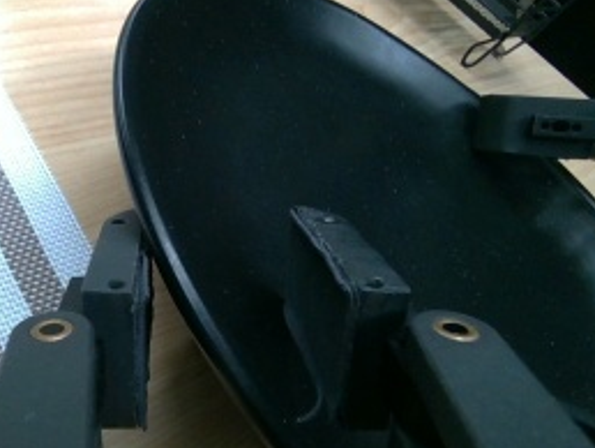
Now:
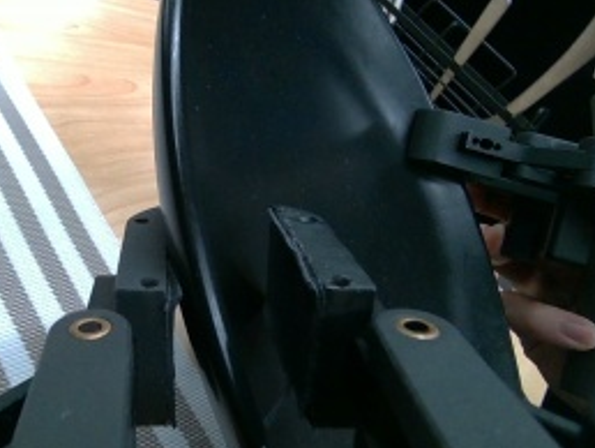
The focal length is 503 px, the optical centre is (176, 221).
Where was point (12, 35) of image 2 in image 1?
out of view
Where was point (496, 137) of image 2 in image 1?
moved
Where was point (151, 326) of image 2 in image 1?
on the gripper
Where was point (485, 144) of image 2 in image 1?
moved
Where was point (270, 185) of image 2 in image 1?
moved
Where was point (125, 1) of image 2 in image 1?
out of view
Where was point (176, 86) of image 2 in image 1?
moved
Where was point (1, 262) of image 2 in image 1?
out of view
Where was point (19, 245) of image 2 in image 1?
out of view
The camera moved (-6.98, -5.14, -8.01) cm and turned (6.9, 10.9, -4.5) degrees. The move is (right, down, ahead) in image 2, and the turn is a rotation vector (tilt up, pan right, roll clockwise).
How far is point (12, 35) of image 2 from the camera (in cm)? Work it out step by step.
Same point in image 1: out of view, so can't triangulate
Estimated depth: about 32.3 cm
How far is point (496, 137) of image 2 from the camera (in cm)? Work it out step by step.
Same point in image 1: it moved, so can't triangulate
Estimated depth: about 21.2 cm
